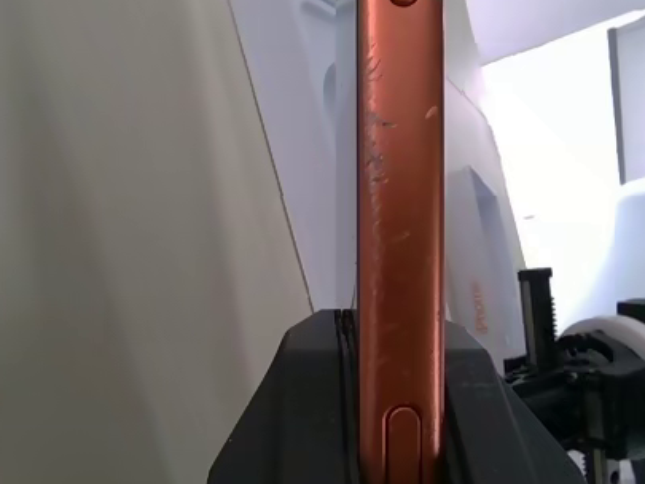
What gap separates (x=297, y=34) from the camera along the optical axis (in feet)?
0.849

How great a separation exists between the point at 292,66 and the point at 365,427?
0.208m

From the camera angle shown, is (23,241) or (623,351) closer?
(23,241)

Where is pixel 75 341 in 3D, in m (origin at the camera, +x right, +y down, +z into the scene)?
(-0.049, 0.020, 0.122)

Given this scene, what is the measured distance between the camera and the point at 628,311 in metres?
0.307

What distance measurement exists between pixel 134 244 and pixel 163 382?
0.108ft

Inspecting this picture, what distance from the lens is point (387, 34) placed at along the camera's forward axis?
0.218 feet

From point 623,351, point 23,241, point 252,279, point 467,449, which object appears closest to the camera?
point 467,449

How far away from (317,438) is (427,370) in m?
0.013

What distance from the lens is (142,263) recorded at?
0.146 m

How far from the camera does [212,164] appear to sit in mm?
186

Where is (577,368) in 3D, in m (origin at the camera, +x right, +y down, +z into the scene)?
(0.109, 0.054, 0.268)

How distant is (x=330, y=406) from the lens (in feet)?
0.225

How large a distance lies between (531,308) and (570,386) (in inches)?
1.51

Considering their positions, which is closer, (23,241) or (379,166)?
(379,166)

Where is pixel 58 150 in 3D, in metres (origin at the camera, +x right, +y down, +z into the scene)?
(-0.056, -0.019, 0.132)

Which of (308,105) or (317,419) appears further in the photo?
(308,105)

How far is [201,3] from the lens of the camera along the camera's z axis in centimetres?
20.6

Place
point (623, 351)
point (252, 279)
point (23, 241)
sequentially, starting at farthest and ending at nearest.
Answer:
point (623, 351) > point (252, 279) > point (23, 241)

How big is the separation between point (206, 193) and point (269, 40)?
0.287ft

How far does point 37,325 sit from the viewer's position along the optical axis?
0.377ft

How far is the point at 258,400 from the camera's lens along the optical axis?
73 millimetres

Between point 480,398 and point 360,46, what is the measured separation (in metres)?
0.041
